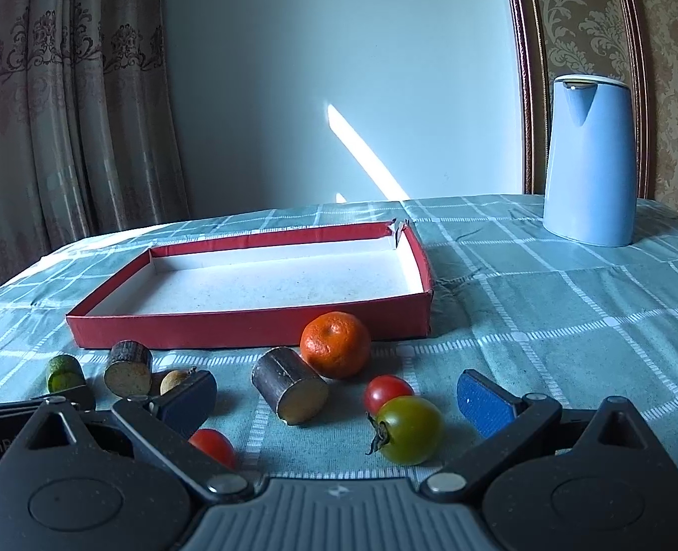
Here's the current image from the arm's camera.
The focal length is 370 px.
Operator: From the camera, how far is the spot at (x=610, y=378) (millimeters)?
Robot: Approximately 191 millimeters.
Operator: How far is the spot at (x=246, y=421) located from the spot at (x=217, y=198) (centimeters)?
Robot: Looks like 127.9 centimeters.
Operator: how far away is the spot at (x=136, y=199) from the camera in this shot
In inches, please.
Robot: Maybe 46.5 inches.
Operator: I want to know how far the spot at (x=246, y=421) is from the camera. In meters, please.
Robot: That's 0.203 meters.
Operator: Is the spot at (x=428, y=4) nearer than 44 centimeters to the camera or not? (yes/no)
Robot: no
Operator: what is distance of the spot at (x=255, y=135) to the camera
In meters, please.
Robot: The spot at (x=255, y=135) sits about 1.220 meters away.
